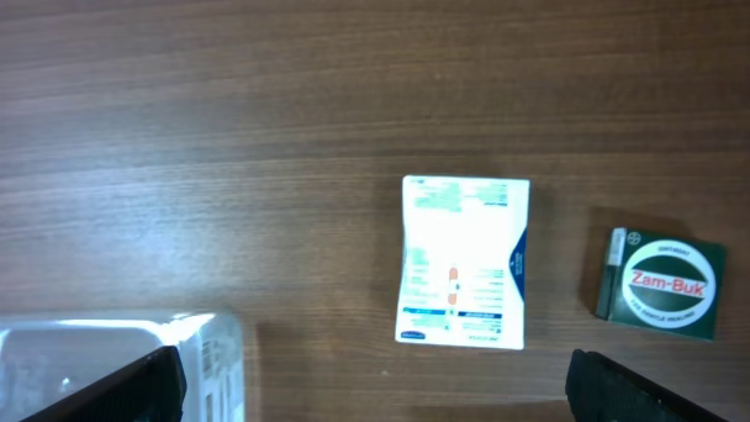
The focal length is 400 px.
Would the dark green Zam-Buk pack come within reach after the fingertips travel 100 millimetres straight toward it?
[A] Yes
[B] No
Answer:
[B] No
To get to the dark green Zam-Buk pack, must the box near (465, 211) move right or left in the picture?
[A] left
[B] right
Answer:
[B] right
